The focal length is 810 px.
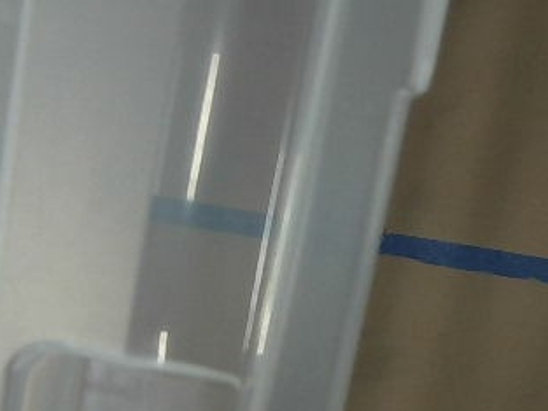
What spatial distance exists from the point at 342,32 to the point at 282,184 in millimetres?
62

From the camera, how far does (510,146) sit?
11.93 inches

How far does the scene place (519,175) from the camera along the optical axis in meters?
0.305

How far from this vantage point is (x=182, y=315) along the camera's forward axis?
1.069ft

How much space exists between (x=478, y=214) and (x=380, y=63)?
6.9cm

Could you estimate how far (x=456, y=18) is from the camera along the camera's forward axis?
297 mm

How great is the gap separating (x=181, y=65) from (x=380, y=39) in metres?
0.075

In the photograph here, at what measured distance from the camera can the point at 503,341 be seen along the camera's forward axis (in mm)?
317

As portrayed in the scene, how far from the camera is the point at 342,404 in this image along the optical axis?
12.93 inches

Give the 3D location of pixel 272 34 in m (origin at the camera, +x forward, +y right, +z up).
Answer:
(0.306, 0.000, 0.064)

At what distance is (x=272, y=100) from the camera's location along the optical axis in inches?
12.21

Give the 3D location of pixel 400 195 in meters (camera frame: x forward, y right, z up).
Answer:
(0.311, 0.048, 0.004)

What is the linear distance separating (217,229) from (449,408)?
0.118 m

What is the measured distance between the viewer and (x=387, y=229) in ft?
1.031

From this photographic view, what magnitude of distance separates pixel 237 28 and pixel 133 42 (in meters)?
0.038

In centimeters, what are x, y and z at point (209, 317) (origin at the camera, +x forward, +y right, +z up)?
(32.5, -2.5, -4.4)

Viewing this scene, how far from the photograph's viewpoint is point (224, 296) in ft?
1.062

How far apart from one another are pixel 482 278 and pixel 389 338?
0.144 ft

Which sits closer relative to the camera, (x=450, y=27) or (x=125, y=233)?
(x=450, y=27)
